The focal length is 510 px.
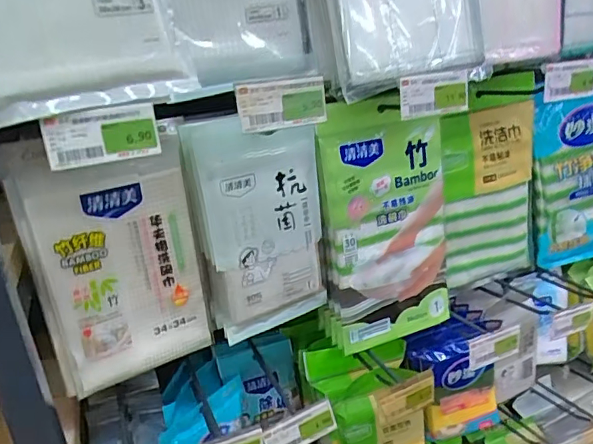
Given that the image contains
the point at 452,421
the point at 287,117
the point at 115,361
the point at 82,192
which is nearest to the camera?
the point at 287,117

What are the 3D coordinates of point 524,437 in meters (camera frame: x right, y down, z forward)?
(0.382, 0.362, 0.844)

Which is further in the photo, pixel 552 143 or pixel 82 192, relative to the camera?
pixel 552 143

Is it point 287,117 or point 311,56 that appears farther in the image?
point 311,56

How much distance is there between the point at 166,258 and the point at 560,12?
57.1 centimetres

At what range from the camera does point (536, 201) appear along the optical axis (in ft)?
2.575

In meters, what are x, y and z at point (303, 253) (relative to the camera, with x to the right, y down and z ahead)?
(0.009, 0.037, 0.597)

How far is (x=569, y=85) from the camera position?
557 millimetres

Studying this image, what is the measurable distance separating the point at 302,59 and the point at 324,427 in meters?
0.407

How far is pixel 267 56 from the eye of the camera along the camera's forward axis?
54.8 cm

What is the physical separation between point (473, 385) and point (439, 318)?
4.78 inches

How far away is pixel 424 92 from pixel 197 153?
230 millimetres

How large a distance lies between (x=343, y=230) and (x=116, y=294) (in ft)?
0.848

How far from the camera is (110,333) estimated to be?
0.531 m

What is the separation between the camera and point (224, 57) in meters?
0.552

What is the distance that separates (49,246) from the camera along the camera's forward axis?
483 mm

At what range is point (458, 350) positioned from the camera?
0.713m

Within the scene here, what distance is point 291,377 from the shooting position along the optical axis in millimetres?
765

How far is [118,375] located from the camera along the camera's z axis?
0.546 m

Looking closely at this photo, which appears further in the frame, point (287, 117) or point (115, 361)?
point (115, 361)

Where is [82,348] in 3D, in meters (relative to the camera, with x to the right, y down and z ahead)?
(-0.213, 0.127, 0.522)

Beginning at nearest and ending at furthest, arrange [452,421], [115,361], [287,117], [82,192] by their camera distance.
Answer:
[287,117], [82,192], [115,361], [452,421]

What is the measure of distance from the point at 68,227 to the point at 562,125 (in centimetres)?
68.3
